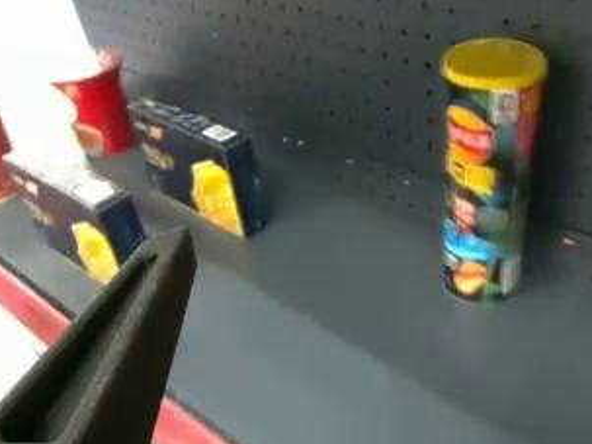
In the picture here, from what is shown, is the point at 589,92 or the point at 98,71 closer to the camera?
the point at 589,92

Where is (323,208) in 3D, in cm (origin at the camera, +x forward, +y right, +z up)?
(64.6, 2.8, 1.3)

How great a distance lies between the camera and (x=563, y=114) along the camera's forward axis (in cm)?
47.5

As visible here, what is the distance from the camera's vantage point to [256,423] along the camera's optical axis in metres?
0.460

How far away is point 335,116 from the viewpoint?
0.681 meters

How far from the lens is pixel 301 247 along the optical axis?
1.998 ft

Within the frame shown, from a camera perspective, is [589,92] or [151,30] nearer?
[589,92]

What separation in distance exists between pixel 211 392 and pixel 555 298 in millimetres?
281

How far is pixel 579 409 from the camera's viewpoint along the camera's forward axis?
41.2 cm

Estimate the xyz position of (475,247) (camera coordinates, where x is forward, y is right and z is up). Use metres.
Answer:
(0.484, 0.139, -0.019)

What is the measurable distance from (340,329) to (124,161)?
0.414 metres

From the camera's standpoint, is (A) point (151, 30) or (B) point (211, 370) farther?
(A) point (151, 30)

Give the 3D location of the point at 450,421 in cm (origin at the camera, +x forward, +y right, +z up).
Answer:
(42.7, 10.6, -13.8)

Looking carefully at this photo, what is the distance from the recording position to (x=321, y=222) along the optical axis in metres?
0.630

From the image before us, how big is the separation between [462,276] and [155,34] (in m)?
0.530

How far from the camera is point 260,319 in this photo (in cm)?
54.7

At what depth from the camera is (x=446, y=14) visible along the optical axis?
51.6 cm

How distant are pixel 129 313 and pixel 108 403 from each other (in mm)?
17

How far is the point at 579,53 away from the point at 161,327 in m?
0.426

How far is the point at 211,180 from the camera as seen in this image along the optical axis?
63.0 cm
